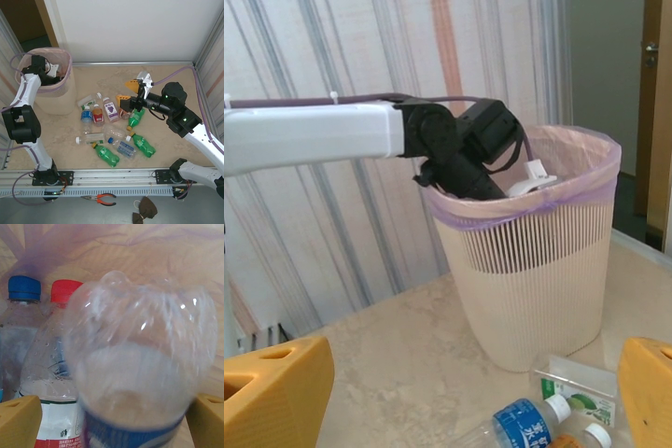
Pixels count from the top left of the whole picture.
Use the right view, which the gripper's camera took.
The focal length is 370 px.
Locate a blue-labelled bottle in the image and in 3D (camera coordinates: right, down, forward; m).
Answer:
(521,425), at (0.085, 0.230, 0.415)

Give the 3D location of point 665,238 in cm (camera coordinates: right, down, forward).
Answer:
(48.7, 3.2, 78.9)

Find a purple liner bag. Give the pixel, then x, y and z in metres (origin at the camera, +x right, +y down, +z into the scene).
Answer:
[521,209], at (0.080, -0.016, 0.393)

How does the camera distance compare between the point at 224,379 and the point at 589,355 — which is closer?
the point at 224,379

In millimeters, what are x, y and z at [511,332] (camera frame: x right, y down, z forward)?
(87, 147, 494)

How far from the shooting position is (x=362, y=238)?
0.78m

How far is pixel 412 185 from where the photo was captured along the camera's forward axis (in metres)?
0.78

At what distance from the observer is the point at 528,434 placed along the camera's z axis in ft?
1.34

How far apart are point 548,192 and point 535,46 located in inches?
20.21

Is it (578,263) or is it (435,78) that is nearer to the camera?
(578,263)

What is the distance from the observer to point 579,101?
2.73m

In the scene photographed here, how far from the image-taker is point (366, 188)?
744 millimetres

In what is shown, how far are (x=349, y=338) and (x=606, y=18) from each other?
2416 mm

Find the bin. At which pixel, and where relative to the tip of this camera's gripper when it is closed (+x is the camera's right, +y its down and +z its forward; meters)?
[537,280], offset (0.105, 0.037, 0.361)

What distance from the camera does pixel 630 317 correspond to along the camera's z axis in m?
0.60

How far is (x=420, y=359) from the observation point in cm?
61.6

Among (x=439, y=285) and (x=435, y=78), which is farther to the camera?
(x=439, y=285)

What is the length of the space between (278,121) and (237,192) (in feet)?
1.27

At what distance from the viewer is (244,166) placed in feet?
1.10

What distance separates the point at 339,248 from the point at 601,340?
20.65 inches
